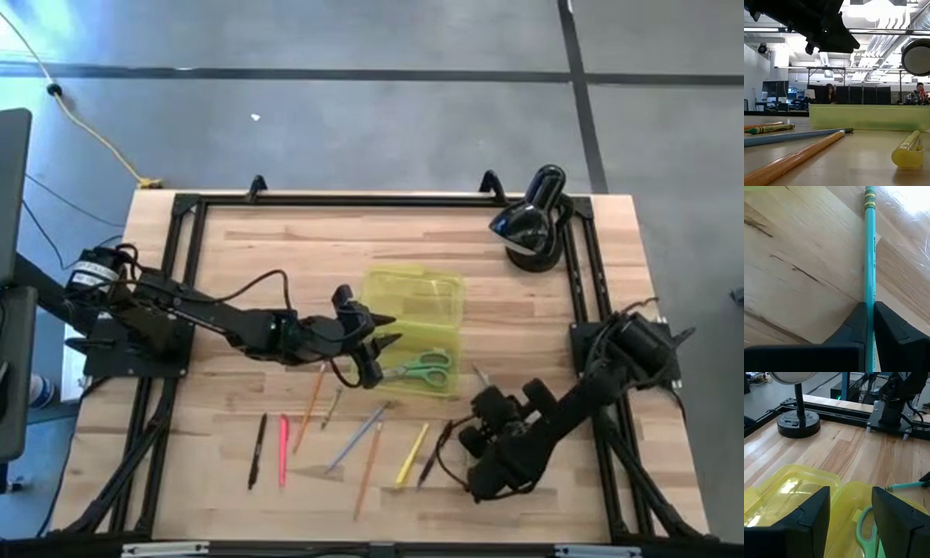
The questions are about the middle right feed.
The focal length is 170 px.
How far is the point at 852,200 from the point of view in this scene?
0.414ft

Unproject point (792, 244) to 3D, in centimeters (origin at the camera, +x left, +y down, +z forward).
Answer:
(2.7, -2.1, 10.7)

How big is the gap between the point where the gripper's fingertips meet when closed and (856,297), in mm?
12

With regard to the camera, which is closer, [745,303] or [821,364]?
[821,364]

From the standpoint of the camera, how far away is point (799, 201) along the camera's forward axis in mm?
112

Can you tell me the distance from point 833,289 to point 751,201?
2.80 inches

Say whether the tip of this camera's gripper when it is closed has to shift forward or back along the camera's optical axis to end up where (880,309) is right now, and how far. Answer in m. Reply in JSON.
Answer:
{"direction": "back", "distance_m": 0.020}

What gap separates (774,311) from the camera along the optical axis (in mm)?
98

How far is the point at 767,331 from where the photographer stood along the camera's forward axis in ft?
0.31

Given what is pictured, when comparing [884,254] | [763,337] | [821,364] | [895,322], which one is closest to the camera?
[821,364]

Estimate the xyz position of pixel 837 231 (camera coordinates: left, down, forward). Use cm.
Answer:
(0.0, -3.3, 11.8)

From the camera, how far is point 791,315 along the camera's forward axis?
0.329 ft

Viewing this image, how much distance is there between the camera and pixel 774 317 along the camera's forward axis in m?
0.10

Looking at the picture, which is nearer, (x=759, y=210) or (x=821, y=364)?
(x=821, y=364)

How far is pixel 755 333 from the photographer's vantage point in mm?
93

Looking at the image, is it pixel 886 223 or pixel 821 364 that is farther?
pixel 886 223

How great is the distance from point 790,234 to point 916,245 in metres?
0.10

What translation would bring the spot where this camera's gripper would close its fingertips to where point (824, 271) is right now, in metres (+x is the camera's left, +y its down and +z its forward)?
(0.028, -0.024, 0.003)

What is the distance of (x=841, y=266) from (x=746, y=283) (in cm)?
5.6

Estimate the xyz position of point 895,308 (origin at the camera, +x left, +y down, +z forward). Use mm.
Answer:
(-44, 22, 123)

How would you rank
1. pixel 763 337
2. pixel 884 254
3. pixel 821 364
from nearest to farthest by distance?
1. pixel 821 364
2. pixel 763 337
3. pixel 884 254

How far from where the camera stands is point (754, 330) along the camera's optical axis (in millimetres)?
93

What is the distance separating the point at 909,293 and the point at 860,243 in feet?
0.18

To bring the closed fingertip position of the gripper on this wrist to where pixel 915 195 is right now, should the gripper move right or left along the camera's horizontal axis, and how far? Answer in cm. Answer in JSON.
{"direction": "right", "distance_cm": 5.2}

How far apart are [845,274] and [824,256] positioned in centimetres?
1.8

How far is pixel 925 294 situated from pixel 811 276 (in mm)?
95

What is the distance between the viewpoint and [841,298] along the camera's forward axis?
111mm
